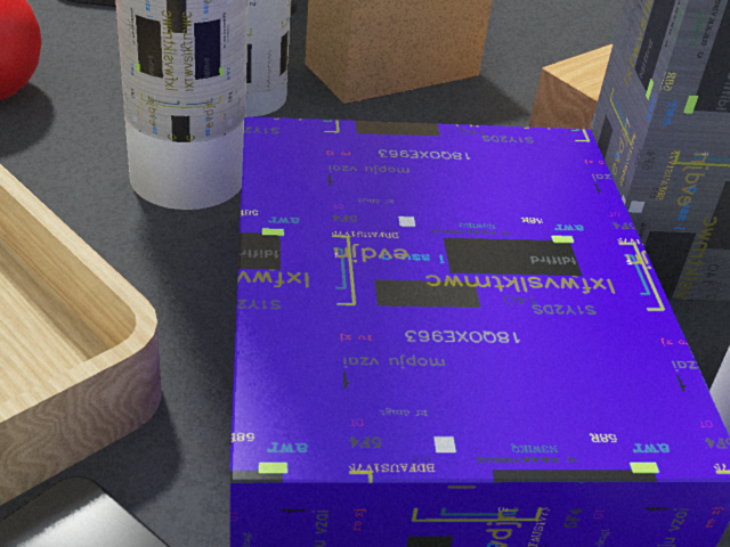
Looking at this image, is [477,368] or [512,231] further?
[512,231]

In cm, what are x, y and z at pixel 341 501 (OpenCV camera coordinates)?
(-0.7, 7.2, 31.4)

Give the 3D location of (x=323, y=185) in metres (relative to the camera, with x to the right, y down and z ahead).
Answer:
(-0.018, -0.038, 0.427)

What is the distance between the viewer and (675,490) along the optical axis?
32.3 cm

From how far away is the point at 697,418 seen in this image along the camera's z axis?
34.1 centimetres

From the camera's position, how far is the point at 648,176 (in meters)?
0.435

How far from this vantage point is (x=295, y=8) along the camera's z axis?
2.239 feet

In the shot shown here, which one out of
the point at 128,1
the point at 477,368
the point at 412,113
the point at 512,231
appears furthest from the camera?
the point at 412,113

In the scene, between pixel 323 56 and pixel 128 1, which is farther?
pixel 323 56

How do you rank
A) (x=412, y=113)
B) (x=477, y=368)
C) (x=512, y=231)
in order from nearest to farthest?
(x=477, y=368), (x=512, y=231), (x=412, y=113)

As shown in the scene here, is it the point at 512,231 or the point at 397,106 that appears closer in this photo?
the point at 512,231

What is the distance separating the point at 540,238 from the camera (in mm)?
411

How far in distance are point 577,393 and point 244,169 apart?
17.5cm

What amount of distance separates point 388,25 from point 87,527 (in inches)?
13.57

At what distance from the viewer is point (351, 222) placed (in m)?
0.409

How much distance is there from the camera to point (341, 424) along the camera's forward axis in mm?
325

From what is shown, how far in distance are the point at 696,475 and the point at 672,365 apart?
0.165 feet

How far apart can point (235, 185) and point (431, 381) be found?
0.689 ft

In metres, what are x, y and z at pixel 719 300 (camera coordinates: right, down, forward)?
(0.171, 0.013, 0.484)

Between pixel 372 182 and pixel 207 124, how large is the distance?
9.6cm

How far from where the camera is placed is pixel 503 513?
0.324m

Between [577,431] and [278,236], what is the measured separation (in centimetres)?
14.1

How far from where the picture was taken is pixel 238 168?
0.511 meters
